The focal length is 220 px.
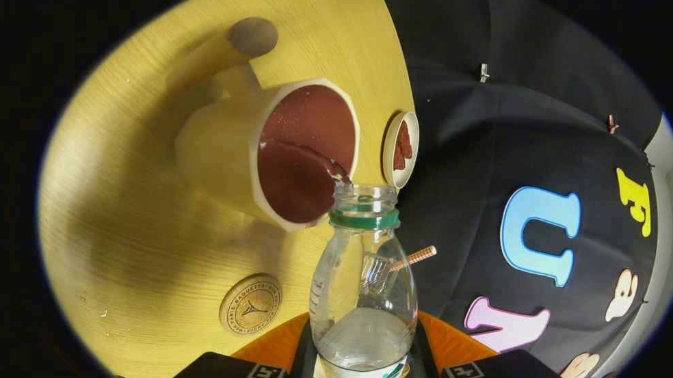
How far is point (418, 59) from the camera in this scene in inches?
30.49

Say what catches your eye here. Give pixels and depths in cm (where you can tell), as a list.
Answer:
- cream cup [264, 154]
- round wooden coaster [250, 305]: 20.0 cm
- small round dish [401, 149]: 50.8 cm
- striped paper straw [416, 257]: 26.8 cm
- clear plastic bottle [363, 294]
- light wooden table [127, 225]

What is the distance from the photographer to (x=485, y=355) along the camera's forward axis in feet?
0.177

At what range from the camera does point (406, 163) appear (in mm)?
573

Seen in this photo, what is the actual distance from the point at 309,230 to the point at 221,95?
0.221 metres

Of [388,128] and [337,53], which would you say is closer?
[337,53]

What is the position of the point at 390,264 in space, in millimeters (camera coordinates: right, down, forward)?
(24, 38, 91)

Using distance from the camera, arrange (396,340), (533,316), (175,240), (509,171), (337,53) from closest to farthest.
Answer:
(396,340)
(175,240)
(337,53)
(533,316)
(509,171)

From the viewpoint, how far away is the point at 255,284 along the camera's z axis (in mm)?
210

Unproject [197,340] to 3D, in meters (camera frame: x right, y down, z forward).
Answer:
(-0.141, 0.150, 0.131)

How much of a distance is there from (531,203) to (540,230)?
101 millimetres

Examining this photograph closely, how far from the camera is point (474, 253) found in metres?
0.503

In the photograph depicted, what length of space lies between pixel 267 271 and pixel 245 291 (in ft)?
0.128

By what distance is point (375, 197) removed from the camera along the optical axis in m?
0.094

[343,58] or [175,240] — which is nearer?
[175,240]

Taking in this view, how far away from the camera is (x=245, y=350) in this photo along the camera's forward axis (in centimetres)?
7.5

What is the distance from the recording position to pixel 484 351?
0.057 m

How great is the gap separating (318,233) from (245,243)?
0.134 m
